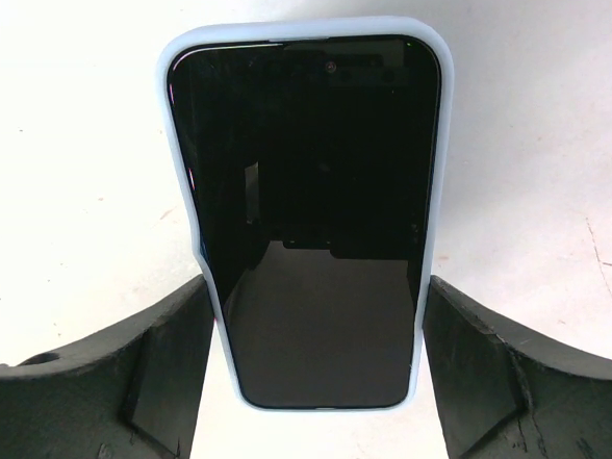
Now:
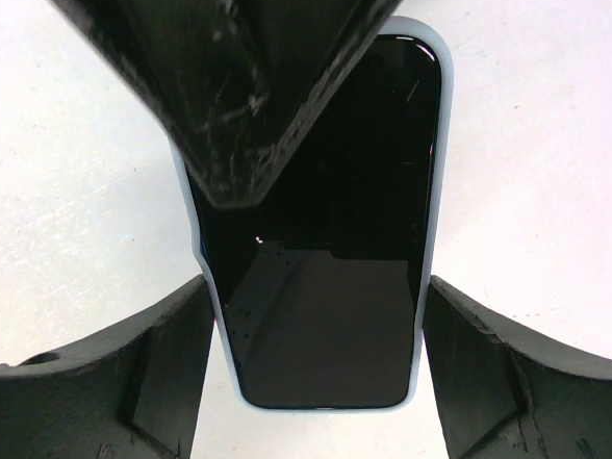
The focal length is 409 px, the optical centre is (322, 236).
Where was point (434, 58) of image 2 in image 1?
moved
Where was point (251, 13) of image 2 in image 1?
moved
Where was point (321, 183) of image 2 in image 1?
moved
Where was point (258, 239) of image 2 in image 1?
moved
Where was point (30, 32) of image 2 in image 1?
out of view
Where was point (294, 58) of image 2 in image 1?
moved
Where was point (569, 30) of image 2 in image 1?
out of view
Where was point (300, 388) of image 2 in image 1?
moved
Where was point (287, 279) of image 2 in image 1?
moved
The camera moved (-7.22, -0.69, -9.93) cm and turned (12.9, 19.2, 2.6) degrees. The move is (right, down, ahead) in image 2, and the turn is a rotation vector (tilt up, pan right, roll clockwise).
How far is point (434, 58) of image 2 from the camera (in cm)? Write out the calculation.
Same point in image 1: it moved, so can't triangulate
Depth ≈ 10.0 cm
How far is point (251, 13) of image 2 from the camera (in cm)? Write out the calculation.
Same point in image 1: it moved, so can't triangulate
Depth ≈ 6.7 cm
